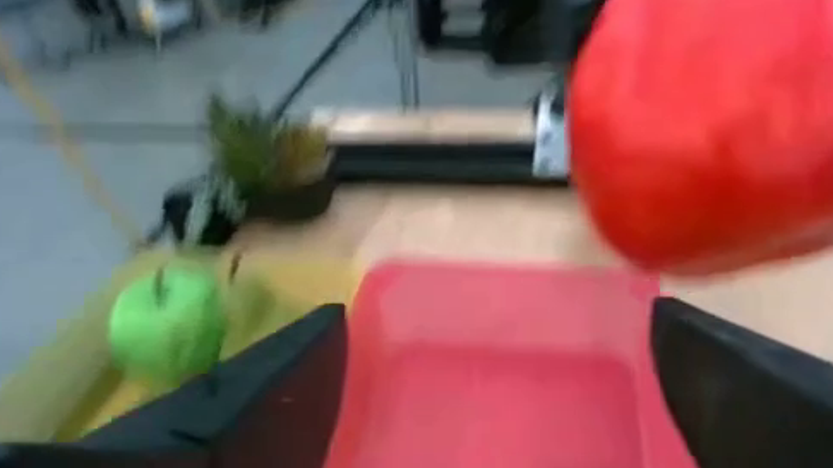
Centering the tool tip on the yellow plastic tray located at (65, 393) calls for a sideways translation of 251 mm left.
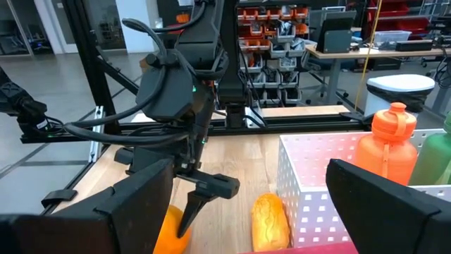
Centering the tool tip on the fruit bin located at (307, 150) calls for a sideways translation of 127 mm right.
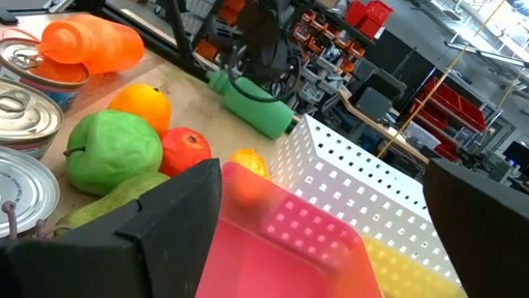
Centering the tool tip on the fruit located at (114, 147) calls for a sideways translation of 162 mm left.
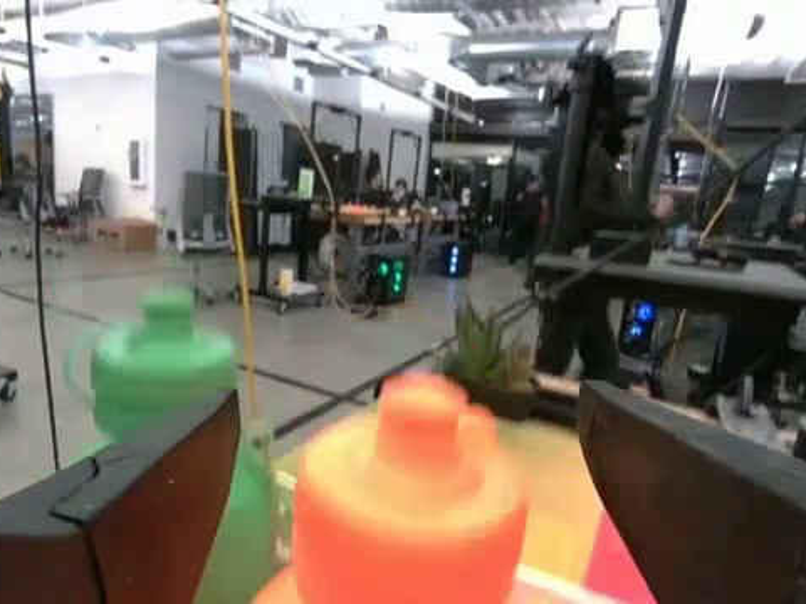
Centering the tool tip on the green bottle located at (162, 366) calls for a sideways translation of 66 mm left.
